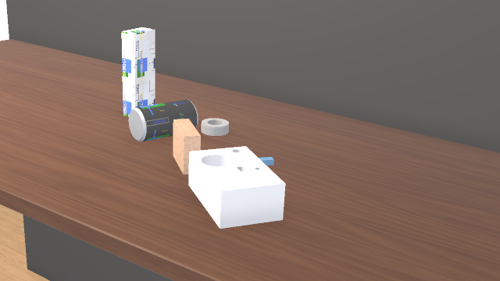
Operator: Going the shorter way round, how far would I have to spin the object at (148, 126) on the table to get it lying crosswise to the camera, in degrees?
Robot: about 37°
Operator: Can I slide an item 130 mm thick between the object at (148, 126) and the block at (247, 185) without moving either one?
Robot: yes
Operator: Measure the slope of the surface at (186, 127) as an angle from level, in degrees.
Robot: about 0°
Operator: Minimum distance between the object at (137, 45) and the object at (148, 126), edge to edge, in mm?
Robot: about 87 mm
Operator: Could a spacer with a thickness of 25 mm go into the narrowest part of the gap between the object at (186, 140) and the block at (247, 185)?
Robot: yes
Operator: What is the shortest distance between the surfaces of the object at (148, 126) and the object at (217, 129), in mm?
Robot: about 16 mm
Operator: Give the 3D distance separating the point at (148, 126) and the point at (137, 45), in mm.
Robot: about 205 mm
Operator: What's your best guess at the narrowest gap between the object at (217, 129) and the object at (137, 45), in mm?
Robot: about 146 mm
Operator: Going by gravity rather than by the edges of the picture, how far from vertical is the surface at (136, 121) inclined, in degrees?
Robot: about 0°
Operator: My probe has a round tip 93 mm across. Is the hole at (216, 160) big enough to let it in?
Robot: no
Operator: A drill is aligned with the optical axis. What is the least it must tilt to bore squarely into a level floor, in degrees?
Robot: about 70°
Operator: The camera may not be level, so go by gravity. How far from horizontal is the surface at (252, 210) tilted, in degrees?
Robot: about 90°
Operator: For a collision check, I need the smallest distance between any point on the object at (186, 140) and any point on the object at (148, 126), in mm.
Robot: about 66 mm
